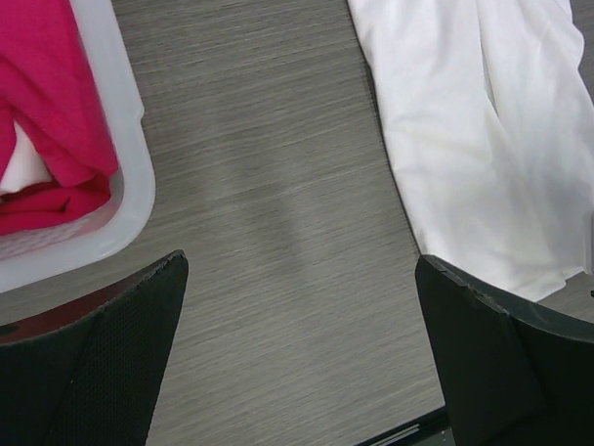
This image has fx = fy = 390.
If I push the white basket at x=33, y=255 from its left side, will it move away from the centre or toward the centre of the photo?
toward the centre
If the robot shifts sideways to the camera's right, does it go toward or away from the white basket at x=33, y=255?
away from
